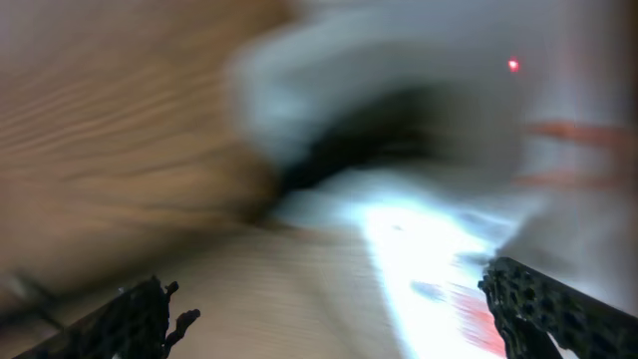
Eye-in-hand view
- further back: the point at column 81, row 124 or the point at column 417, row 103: point at column 81, row 124
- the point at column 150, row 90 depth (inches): 6.9
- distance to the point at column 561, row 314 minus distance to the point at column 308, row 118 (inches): -2.9
